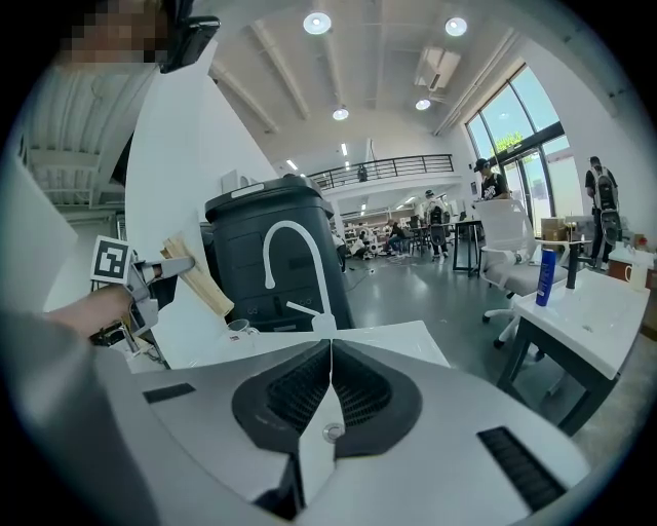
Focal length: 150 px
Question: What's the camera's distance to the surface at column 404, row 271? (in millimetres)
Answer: I'd say 2668 millimetres.

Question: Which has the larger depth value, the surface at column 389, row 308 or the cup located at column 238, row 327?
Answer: The surface at column 389, row 308 is the farther one.

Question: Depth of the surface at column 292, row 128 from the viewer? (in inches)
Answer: The surface at column 292, row 128 sits about 171.4 inches away.

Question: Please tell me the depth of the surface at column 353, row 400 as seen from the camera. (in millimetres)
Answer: Close to 75 millimetres.

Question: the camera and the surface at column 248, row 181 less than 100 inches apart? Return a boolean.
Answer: true

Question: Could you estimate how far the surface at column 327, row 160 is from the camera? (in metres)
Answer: The surface at column 327, row 160 sits about 5.137 metres away.

